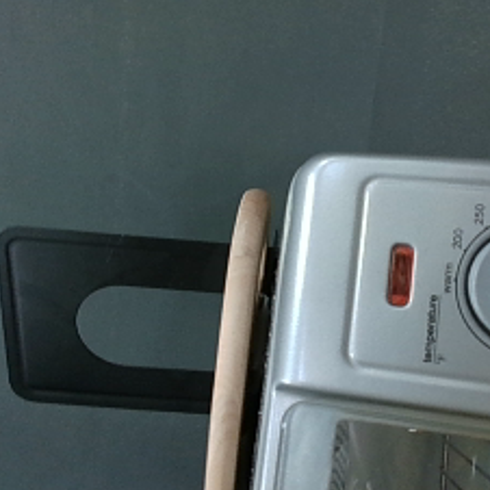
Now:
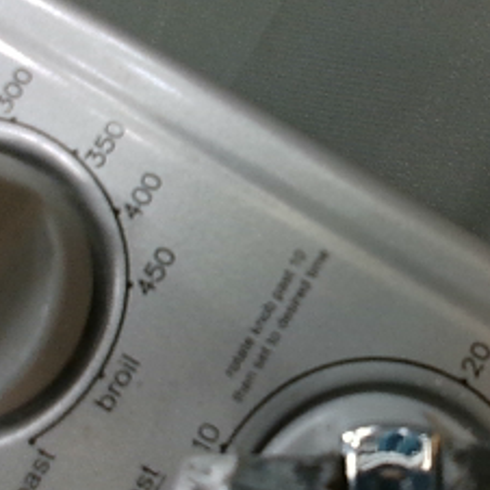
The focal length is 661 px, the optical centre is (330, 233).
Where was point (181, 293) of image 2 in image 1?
out of view
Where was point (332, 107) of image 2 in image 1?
[443, 133]
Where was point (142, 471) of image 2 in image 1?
out of view
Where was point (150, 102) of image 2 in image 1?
out of view
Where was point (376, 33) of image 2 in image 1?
[453, 70]
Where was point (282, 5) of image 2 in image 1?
[379, 80]
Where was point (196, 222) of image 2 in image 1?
out of view
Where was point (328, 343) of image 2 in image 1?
out of view
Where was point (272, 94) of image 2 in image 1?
[397, 143]
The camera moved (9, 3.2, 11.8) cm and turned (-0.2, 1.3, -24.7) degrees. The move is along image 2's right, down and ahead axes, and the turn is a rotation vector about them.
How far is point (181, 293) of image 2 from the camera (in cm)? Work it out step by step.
In image 1: out of view, so can't triangulate
Depth: about 8.3 cm
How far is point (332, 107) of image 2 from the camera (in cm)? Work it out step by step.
In image 1: (443, 133)
Lens distortion: small
With the camera's turn undone = (443, 133) rotated by (0.2, -1.3, 24.7) degrees = (460, 184)
Disparity in x = 460 - 332 = 128 px
Pixels from centre = 460 - 330 = 130 px
Depth = (focal length * move right - pixels from centre * move ahead) / disparity = (661 * 9 - 130 * 11.8) / 128 = (5949 - 1534) / 128 = 4415 / 128 = 34.5 cm
